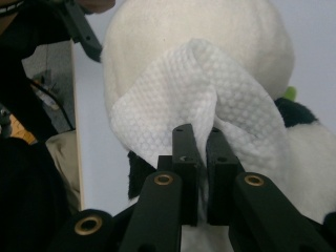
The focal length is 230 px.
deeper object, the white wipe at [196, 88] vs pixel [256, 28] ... Pixel [256, 28]
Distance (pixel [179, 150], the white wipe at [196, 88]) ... 4 cm
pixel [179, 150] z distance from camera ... 8 cm
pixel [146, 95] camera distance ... 14 cm
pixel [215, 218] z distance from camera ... 8 cm
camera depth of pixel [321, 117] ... 24 cm
